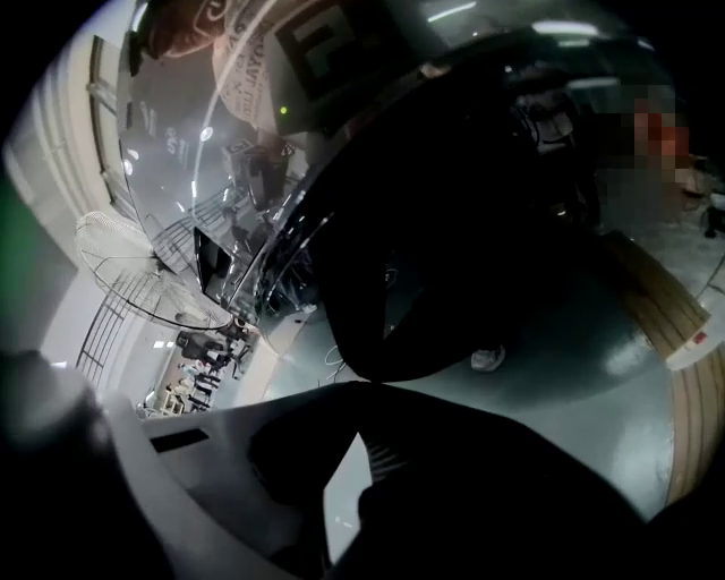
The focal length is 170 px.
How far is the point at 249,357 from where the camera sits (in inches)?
90.55

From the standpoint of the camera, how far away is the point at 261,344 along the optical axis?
7.265 feet

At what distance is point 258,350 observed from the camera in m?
2.16

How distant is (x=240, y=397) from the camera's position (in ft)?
5.88
